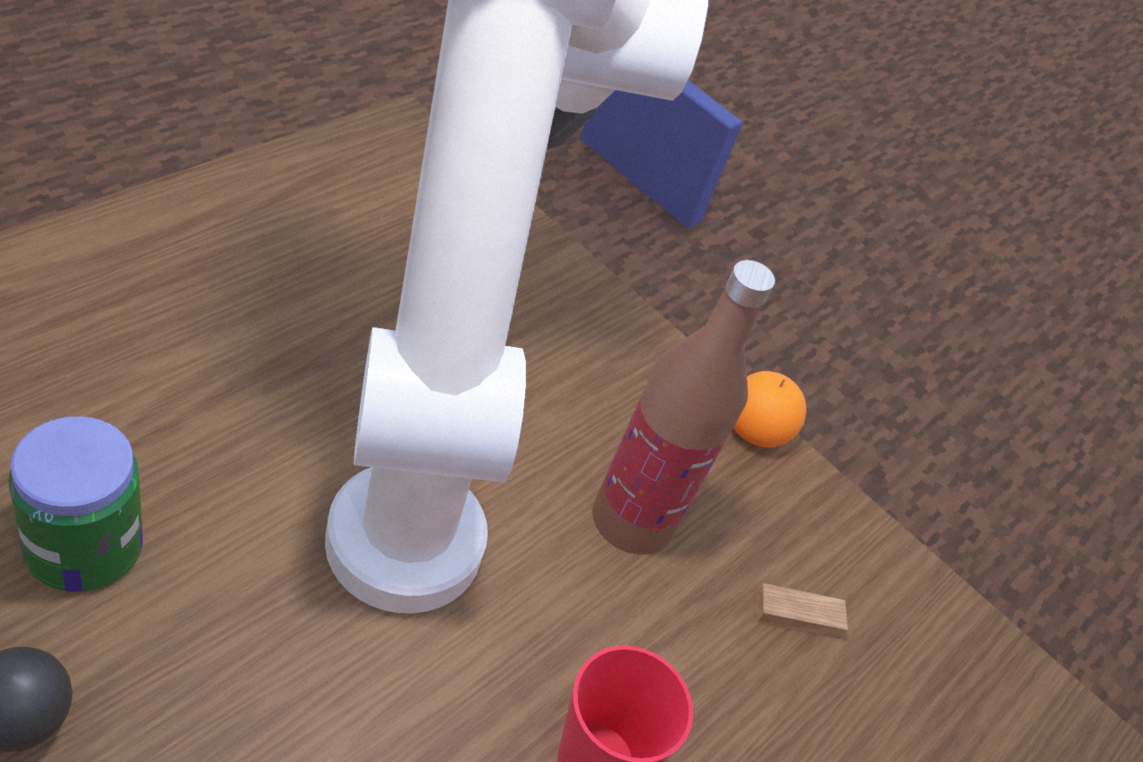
sensor-to-bottle at <681, 421> distance - 857 millimeters
sensor-to-jar at <77, 503> distance - 764 millimeters
sensor-to-cup at <626, 709> distance - 849 millimeters
sensor-to-block at <801, 611> distance - 968 millimeters
sensor-to-spot at pixel <30, 754> distance - 760 millimeters
sensor-to-spot at pixel <434, 7> distance - 3198 millimeters
